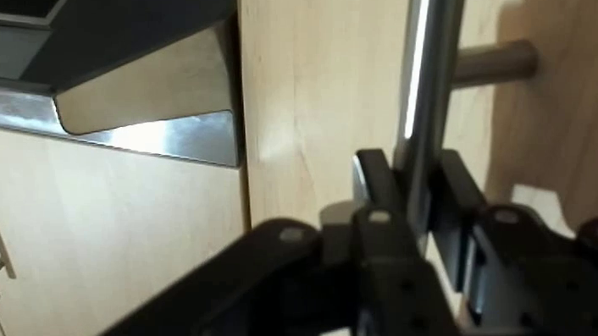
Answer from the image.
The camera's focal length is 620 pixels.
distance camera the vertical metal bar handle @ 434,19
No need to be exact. About 140 mm
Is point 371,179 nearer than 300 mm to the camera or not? Yes
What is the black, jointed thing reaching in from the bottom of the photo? A robot gripper
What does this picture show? A black robotic gripper is closed around or positioned at a shiny metal bar handle on a light wood cabinet front, with more light wood panels and metal trim to the left.
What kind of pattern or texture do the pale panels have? Light wood grain
